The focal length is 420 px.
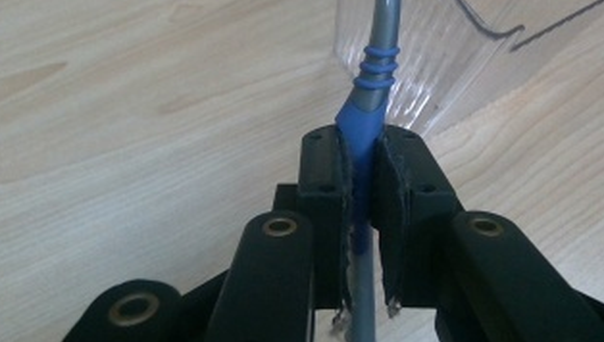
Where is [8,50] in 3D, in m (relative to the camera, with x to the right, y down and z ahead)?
(-0.167, -0.069, 0.239)

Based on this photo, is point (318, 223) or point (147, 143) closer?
point (318, 223)

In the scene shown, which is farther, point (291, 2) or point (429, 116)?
point (291, 2)

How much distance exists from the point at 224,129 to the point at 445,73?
0.394 ft

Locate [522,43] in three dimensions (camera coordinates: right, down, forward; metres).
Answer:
(0.082, -0.048, 0.149)

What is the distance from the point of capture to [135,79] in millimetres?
236

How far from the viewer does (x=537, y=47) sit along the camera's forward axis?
0.559 ft

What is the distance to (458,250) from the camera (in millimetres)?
70

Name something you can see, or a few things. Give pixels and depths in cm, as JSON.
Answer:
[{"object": "toothbrush", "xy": [372, 95], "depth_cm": 9.9}]

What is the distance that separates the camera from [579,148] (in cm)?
23.4

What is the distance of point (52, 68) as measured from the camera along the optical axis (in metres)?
0.237

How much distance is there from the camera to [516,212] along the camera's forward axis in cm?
22.0

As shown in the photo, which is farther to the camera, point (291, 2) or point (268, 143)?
point (291, 2)

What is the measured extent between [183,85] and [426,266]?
191 millimetres

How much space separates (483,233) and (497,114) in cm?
19.4

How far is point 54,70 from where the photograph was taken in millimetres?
236

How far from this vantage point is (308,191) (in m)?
0.081

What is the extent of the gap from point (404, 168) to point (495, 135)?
17.3 cm
